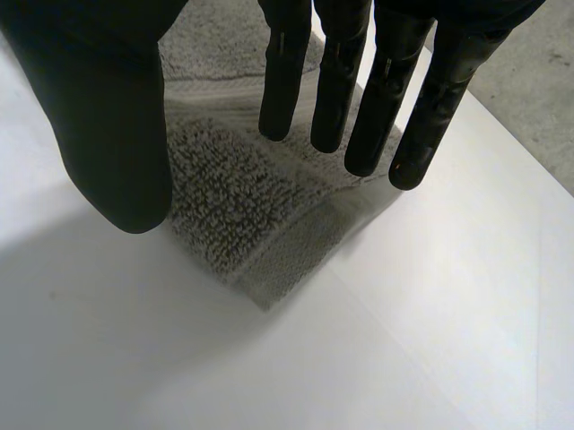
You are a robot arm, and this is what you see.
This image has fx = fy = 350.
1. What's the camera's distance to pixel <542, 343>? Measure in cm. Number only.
24
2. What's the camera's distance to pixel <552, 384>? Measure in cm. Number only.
22
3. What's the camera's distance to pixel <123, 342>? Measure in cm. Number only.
10
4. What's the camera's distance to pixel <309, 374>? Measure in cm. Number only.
13
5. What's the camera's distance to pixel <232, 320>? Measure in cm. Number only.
13
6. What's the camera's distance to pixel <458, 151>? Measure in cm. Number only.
35
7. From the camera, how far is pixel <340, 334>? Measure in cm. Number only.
15
